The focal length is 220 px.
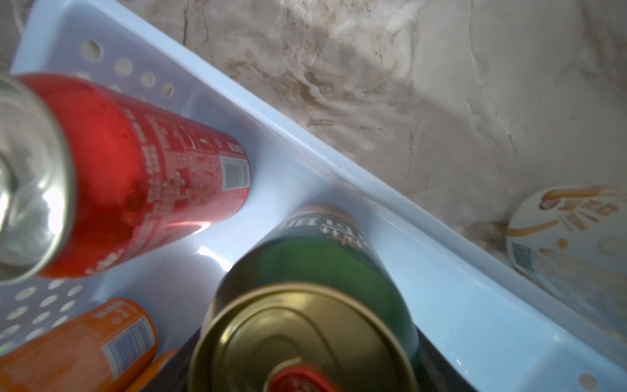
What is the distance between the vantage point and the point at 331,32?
0.155m

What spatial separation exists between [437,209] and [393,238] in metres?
0.035

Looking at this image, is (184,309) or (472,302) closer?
(472,302)

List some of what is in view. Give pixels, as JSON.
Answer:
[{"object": "dark green can", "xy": [318, 288]}]

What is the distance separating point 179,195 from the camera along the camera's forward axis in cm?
8.8

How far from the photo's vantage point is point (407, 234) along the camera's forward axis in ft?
0.513

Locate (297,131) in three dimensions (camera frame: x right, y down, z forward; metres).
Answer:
(-0.004, -0.022, 0.081)

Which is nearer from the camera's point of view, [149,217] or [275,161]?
[149,217]

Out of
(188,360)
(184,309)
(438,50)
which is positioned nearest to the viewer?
(188,360)

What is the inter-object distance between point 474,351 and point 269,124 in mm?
198

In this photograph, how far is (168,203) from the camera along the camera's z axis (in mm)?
83

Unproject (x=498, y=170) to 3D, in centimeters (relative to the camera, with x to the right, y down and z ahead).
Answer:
(12.8, -1.5, 14.8)

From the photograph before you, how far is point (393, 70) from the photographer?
152mm

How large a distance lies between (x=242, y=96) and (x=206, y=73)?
0.054ft

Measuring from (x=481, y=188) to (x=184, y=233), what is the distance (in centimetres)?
18.5

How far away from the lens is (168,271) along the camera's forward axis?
183 mm

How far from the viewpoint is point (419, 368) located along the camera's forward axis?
61 millimetres

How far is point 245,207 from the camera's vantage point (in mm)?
171
